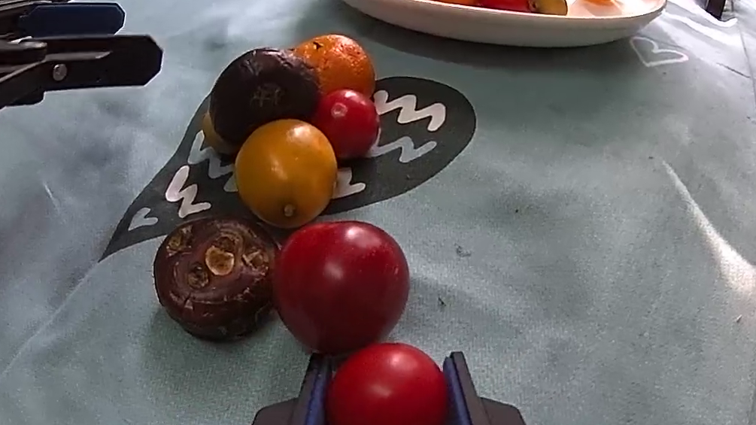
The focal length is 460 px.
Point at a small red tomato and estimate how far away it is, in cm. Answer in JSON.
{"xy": [387, 403], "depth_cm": 10.1}
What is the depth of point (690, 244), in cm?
15.2
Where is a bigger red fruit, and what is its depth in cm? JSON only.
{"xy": [341, 286], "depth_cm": 11.5}
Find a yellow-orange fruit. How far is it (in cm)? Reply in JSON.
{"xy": [286, 171], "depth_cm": 14.8}
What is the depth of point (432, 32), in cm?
23.3
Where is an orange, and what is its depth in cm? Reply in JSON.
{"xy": [338, 61], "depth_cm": 18.9}
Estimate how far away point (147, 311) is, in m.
0.148
